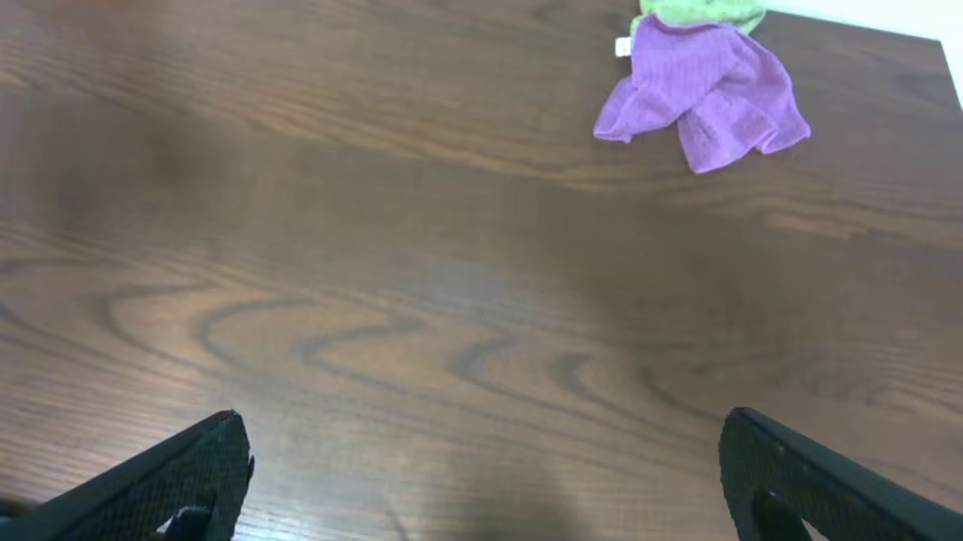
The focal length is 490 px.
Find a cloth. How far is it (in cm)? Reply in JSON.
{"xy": [707, 81], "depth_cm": 53.6}
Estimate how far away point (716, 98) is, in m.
0.54
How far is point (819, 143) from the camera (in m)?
0.57
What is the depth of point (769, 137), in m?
0.55
